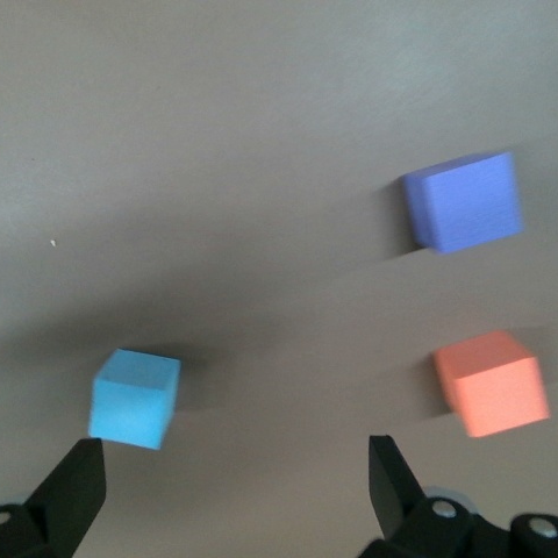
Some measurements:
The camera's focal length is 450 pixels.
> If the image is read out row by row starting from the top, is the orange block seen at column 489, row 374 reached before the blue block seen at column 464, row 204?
No
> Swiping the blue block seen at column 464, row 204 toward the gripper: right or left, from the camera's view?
Left
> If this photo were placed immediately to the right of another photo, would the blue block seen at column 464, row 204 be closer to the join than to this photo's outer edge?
No
